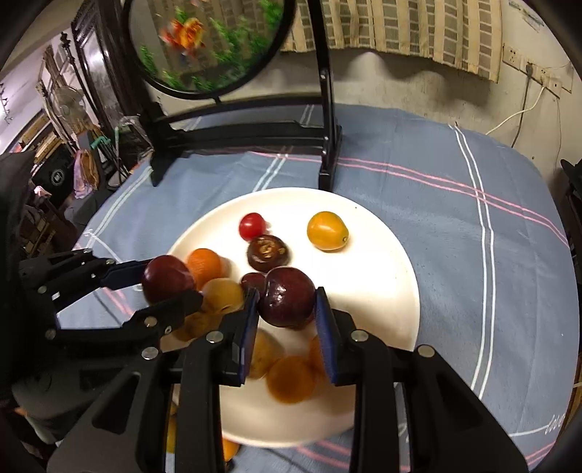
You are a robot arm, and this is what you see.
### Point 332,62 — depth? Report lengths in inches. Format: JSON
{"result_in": 26.6}

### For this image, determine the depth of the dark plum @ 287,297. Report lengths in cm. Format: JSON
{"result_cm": 10.6}

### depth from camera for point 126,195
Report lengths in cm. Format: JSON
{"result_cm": 37.5}

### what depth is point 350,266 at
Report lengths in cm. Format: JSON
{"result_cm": 21.0}

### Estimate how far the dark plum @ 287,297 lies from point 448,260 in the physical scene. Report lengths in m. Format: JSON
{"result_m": 0.184}

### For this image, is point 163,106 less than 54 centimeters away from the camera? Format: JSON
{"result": false}

